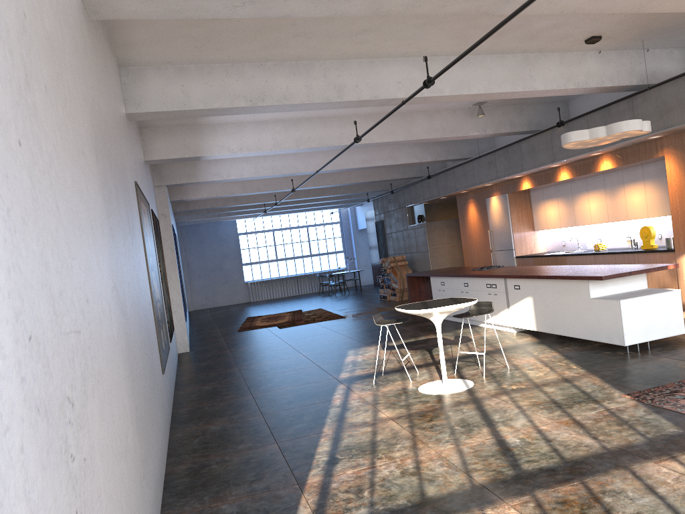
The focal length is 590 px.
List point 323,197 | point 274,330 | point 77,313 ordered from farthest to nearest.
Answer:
1. point 323,197
2. point 274,330
3. point 77,313

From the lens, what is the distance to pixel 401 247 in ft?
60.7

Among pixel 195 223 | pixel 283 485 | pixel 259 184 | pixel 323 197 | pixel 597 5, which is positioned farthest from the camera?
pixel 195 223

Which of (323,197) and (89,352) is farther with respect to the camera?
(323,197)

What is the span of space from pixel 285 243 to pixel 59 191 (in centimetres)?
2402

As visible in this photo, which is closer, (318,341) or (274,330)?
(318,341)

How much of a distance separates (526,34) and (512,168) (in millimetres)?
4804

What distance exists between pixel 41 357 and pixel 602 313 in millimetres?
6862

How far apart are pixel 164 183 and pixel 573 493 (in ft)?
34.5

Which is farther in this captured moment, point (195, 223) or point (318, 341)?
point (195, 223)

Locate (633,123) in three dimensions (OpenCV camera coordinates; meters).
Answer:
(3.23, -1.78, 7.19)

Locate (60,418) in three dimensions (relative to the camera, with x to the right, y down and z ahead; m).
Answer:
(-0.90, 0.44, 1.74)

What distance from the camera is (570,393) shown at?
5.77m

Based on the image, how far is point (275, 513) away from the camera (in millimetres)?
3912

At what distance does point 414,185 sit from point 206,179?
6.47m

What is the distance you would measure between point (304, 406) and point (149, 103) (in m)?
3.78

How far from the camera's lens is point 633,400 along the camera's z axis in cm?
529

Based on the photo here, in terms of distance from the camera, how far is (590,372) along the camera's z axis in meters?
6.45

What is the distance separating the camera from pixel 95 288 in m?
2.73

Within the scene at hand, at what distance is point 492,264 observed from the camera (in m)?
13.9

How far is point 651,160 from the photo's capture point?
9382 millimetres

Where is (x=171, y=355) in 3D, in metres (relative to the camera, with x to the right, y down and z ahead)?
(-3.03, 1.32, 9.16)

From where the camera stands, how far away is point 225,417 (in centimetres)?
658
